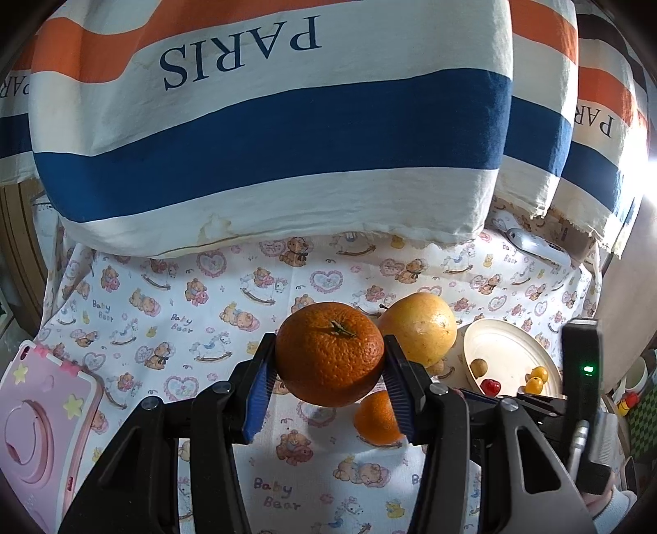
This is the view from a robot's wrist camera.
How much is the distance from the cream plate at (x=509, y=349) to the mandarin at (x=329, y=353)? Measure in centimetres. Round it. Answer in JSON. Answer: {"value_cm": 36}
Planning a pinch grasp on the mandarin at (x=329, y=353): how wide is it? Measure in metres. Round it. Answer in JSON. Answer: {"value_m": 0.05}
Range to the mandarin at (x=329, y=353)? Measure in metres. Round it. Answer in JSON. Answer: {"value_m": 0.09}
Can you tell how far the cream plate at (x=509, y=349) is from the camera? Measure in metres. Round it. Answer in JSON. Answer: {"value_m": 0.30}
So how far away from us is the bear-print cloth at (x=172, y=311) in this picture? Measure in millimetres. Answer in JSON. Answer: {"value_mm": 269}
